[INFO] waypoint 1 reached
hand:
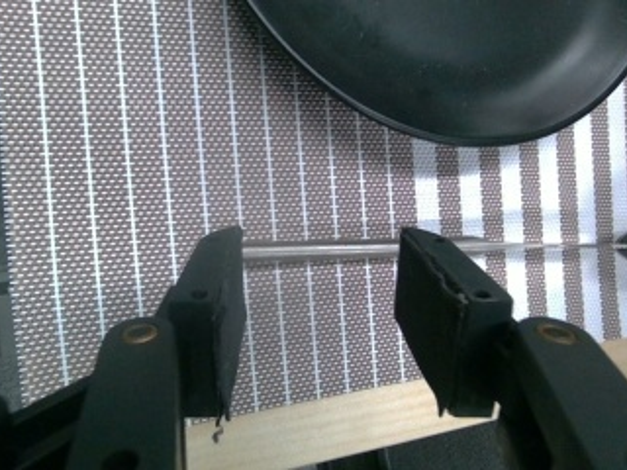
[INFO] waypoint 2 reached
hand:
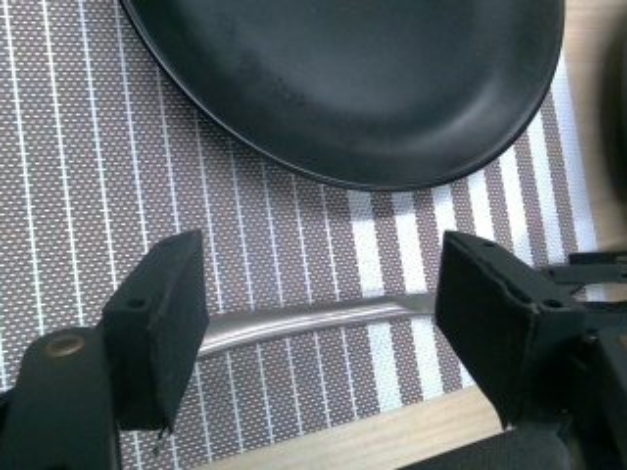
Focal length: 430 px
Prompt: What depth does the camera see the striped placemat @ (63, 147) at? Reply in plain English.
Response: It's roughly 0.150 m from the lens.

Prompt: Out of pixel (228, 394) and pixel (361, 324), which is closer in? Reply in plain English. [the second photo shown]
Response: Pixel (228, 394) is nearer.

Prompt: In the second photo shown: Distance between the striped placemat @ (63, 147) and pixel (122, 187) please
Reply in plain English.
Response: Around 0.025 m.

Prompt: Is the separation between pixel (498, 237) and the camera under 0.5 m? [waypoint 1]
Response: yep

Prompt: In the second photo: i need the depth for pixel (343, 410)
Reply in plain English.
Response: Looks like 0.185 m.

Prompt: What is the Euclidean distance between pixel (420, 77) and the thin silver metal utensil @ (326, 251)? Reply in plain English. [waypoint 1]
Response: The distance is about 0.078 m.

